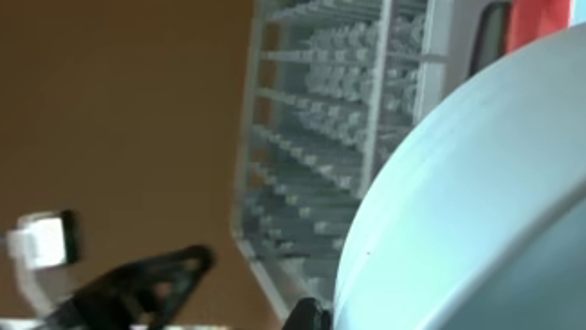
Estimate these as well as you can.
the spot at (x=13, y=168) observed depth: 91.3 cm
distance from camera to the spot at (x=105, y=96): 92.7 cm
the spot at (x=287, y=38) depth value: 82.2 cm
depth to the spot at (x=352, y=168): 66.4 cm
more distant: the spot at (x=107, y=109) or the spot at (x=561, y=9): The spot at (x=107, y=109)
